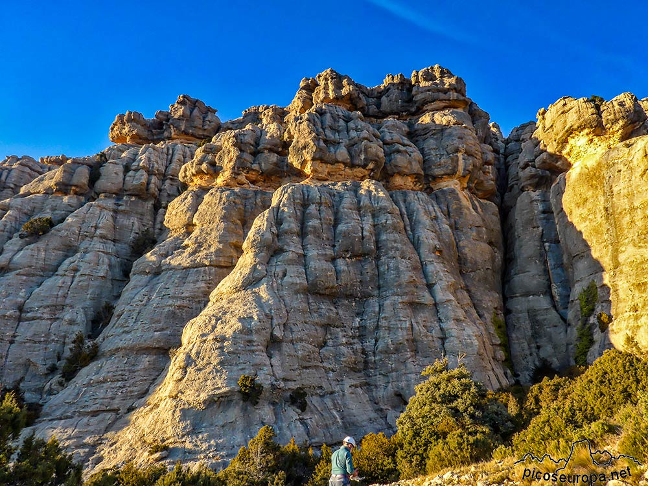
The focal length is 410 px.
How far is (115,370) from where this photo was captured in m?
31.4

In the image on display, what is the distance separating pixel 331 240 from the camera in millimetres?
38031

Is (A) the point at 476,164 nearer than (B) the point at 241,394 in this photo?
No

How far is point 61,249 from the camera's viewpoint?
42469 mm

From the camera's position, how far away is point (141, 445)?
2502cm

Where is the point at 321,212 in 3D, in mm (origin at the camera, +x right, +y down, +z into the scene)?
(-217, -2881, 39500)

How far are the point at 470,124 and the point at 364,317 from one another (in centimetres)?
3168

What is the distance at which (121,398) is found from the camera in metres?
30.0

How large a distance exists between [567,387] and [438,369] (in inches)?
314

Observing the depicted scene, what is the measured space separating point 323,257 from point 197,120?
46000 millimetres

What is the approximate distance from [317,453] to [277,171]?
29897mm

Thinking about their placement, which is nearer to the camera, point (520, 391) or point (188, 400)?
point (188, 400)

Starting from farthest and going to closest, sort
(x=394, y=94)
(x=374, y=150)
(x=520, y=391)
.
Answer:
(x=394, y=94), (x=374, y=150), (x=520, y=391)

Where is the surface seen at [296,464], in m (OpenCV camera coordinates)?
(-1.42, 11.41, 21.30)

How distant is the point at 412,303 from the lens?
113 ft

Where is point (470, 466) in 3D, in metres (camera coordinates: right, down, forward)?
(5.80, 8.89, 16.41)

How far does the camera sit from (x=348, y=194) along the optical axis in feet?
137

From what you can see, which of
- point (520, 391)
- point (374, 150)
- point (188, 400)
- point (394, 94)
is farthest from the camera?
point (394, 94)

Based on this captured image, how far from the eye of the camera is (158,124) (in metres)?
70.9

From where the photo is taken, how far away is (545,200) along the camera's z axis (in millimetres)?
44781

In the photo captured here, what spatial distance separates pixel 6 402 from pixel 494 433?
22.1 meters

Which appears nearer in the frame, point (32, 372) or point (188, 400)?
point (188, 400)

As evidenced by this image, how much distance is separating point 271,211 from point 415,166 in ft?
58.4
